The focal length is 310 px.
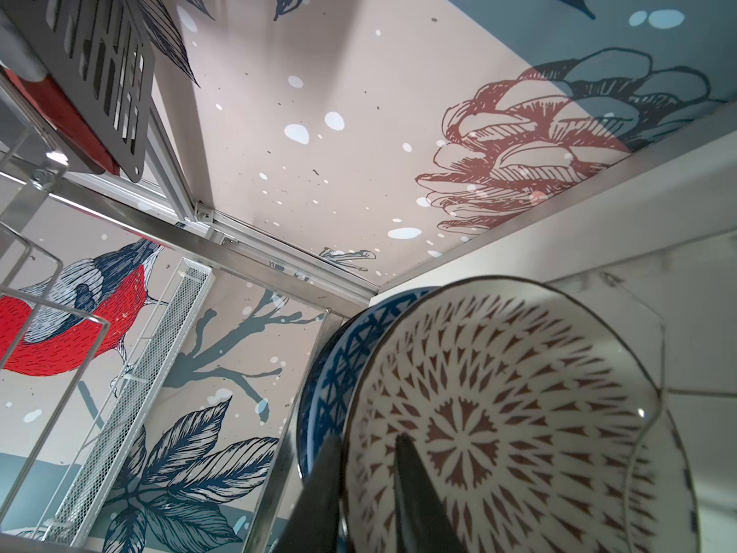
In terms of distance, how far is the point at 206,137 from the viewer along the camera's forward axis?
0.437 m

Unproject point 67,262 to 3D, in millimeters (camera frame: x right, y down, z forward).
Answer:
(-562, -24, 576)

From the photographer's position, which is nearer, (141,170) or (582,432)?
(582,432)

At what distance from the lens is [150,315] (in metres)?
0.602

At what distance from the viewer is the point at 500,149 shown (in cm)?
28.7

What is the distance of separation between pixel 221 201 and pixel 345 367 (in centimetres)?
58.0

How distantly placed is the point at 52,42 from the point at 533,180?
0.346 metres

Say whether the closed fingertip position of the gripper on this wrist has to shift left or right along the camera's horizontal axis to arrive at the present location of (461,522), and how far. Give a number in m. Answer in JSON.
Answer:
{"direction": "right", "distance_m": 0.038}

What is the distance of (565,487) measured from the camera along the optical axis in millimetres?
123

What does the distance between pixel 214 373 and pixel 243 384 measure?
2.31 inches

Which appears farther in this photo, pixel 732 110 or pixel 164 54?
pixel 164 54

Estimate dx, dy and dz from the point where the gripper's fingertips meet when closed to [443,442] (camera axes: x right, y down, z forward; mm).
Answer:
(34, 18, 39)

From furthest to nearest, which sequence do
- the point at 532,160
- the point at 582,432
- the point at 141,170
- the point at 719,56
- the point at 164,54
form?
the point at 164,54 → the point at 532,160 → the point at 141,170 → the point at 719,56 → the point at 582,432

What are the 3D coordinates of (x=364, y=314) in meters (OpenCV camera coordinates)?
(-0.002, 0.016, 0.139)

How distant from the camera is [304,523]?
6.3cm

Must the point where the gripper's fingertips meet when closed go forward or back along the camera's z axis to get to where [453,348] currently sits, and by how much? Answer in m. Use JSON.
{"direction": "forward", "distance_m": 0.043}

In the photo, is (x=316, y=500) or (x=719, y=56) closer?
(x=316, y=500)

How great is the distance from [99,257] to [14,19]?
0.609 meters

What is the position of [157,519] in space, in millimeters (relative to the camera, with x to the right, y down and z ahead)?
(-372, 400, 550)

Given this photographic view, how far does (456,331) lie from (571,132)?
0.699 feet

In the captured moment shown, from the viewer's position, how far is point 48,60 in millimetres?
138

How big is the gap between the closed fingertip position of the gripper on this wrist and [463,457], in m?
0.061

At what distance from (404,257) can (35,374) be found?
667 millimetres

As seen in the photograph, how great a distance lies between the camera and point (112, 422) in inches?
20.47

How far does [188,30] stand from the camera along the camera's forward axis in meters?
0.293

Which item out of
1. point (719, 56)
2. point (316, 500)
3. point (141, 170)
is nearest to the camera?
point (316, 500)

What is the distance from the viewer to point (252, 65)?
304 millimetres
